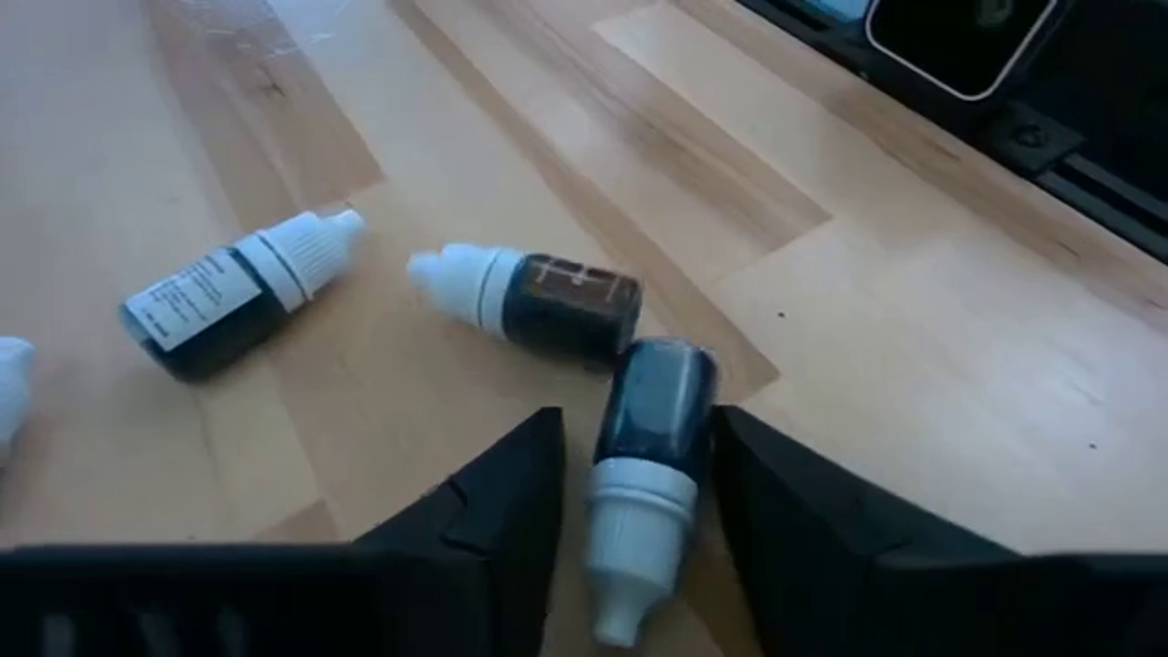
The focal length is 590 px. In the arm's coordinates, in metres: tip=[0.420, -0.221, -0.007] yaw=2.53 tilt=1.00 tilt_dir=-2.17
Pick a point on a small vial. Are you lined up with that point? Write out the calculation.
Small vial: pixel (216, 307)
Going straight down, the gripper lands at: (642, 438)
Gap right in the picture ~ -0.076 m
Gap up in the picture ~ 0.014 m
Picture right, in the arm's axes = (cos(yaw), sin(yaw)) = (cos(2.53), sin(2.53)) = (-0.819, 0.574)
Picture up, in the arm's axes = (-sin(yaw), cos(yaw)) = (-0.574, -0.819)
Move = gap right * picture right + gap up * picture up = -0.076 * (-0.819, 0.574) + 0.014 * (-0.574, -0.819) = (0.054, -0.055) m
Target = tip + move = (0.420, -0.221) + (0.054, -0.055) = (0.474, -0.276) m
Length of the move = sqrt(0.054**2 + (-0.055)**2) = 0.077 m
Lined up (within 0.02 m)? 0.077 >= 0.02, so no
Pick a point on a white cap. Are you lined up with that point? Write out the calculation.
White cap: pixel (643, 499)
Going straight down, the gripper lands at: (642, 438)
Gap right in the picture ~ -0.002 m
Gap up in the picture ~ -0.021 m
Picture right, in the arm's axes = (cos(yaw), sin(yaw)) = (cos(2.53), sin(2.53)) = (-0.819, 0.574)
Picture up, in the arm's axes = (-sin(yaw), cos(yaw)) = (-0.574, -0.819)
Move = gap right * picture right + gap up * picture up = -0.002 * (-0.819, 0.574) + (-0.021) * (-0.574, -0.819) = (0.014, 0.016) m
Target = tip + move = (0.420, -0.221) + (0.014, 0.016) = (0.434, -0.205) m
Length of the move = sqrt(0.014**2 + 0.016**2) = 0.021 m
Lined up (within 0.02 m)? 0.021 >= 0.02, so no
